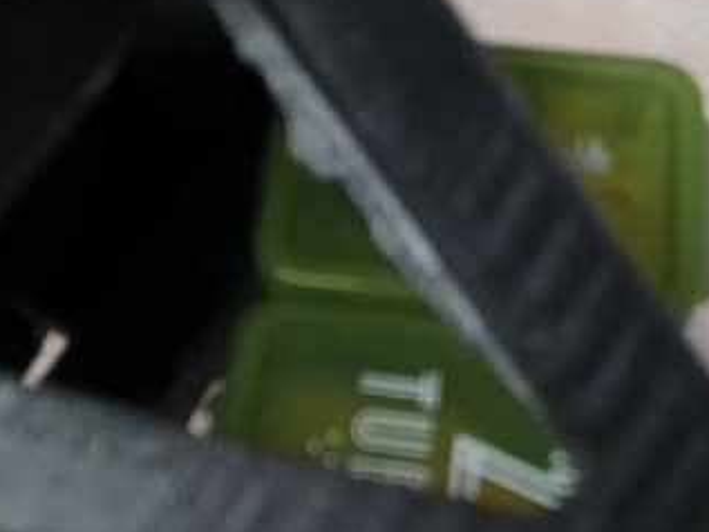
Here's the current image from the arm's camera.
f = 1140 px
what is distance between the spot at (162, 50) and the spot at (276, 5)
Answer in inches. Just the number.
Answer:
2
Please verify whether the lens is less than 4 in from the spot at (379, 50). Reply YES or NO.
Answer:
YES.
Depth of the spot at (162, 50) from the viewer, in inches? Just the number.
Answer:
5
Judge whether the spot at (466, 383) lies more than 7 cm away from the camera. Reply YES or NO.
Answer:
YES.
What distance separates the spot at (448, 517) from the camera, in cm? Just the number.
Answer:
7
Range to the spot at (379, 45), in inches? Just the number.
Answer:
3
